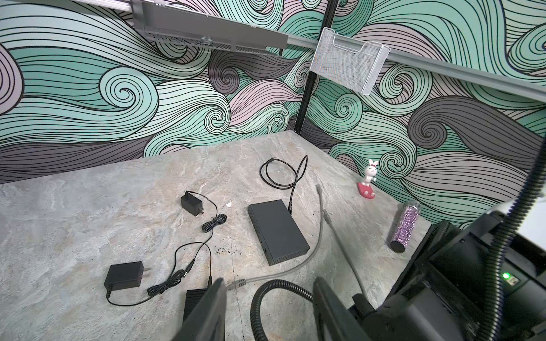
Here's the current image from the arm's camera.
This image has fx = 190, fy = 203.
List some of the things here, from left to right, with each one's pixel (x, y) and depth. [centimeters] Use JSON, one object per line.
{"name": "black power adapter", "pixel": [119, 276], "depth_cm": 33.5}
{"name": "black cable", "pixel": [174, 278], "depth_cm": 35.7}
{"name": "black power adapter", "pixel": [189, 202], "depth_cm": 48.1}
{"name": "black rectangular box", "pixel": [281, 240], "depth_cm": 45.4}
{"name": "white wire mesh basket", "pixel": [355, 65], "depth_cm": 71.0}
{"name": "white bunny figurine", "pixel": [370, 172], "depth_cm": 69.7}
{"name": "purple glitter tumbler", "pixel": [399, 241], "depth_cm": 51.4}

